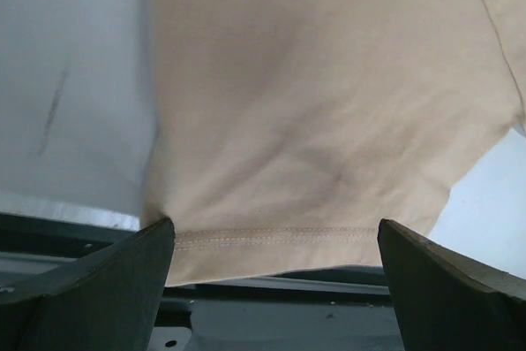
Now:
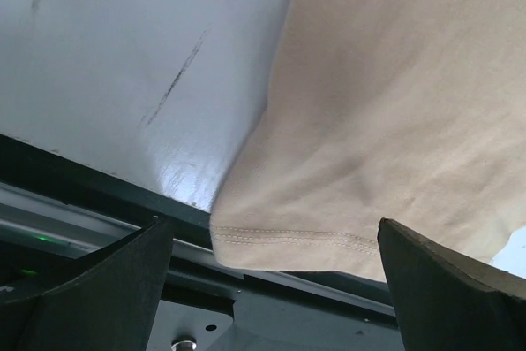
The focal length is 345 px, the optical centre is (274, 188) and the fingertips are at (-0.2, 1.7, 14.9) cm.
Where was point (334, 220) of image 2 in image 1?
[268, 214]
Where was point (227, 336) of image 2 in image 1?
[193, 348]
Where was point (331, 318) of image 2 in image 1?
[295, 309]
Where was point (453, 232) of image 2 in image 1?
[385, 200]
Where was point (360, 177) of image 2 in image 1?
[280, 166]
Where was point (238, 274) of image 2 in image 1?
[188, 286]
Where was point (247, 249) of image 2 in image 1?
[184, 256]
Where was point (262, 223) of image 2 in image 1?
[193, 226]
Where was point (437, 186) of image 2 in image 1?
[359, 159]
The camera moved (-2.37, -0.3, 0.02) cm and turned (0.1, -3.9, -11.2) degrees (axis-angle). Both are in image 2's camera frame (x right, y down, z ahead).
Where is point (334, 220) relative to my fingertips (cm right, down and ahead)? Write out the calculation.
Match in image 1: (268, 214)
Lens distortion: small
Corrected for the turn = (268, 214) rotated by (-0.1, 3.9, 11.2) degrees = (286, 215)
Shift in x = 286 − 334 = -48 px
Pixels from centre = 286 − 274 = 12 px
Depth = (focal length × move right − pixels from centre × move ahead) ÷ shift = (345 × (-2.37) − 12 × 0.02) ÷ (-48) = (-817.65 − 0.24) ÷ (-48) = -817.89 ÷ (-48) = 17.0 cm
Right of the camera = (x − centre x) × depth ÷ focal length = (334 − 274) × 17.0 ÷ 345 = 3.0 cm
Down from the camera = (y − centre y) × depth ÷ focal length = (220 − 188) × 17.0 ÷ 345 = 1.6 cm
From the fingertips = (right, down, depth) − fingertips = (3.0, 1.6, 17.0) − (-0.2, 1.7, 14.9) = (3.2, -0.1, 2.1) cm
Would the fingertips close on that exact spot? maybe
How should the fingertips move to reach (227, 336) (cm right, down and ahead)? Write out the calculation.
Match in image 1: (193, 348)
Lens distortion: small
Corrected for the turn = (193, 348) rotated by (-0.1, 3.9, 11.2) degrees = (188, 330)
Shift in x = 188 − 227 = -39 px
Pixels from centre = 188 − 274 = -86 px
Depth = (focal length × move right − pixels from centre × move ahead) ÷ shift = (345 × (-2.37) − (-86) × 0.02) ÷ (-39) = (-817.65 − (-1.72)) ÷ (-39) = -815.93 ÷ (-39) = 20.9 cm
Right of the camera = (x − centre x) × depth ÷ focal length = (227 − 274) × 20.9 ÷ 345 = -2.8 cm
Down from the camera = (y − centre y) × depth ÷ focal length = (336 − 188) × 20.9 ÷ 345 = 9.0 cm
From the fingertips = (right, down, depth) − fingertips = (-2.8, 9.0, 20.9) − (-0.2, 1.7, 14.9) = (-2.6, 7.3, 6.0) cm
Would the fingertips close on that exact spot? no
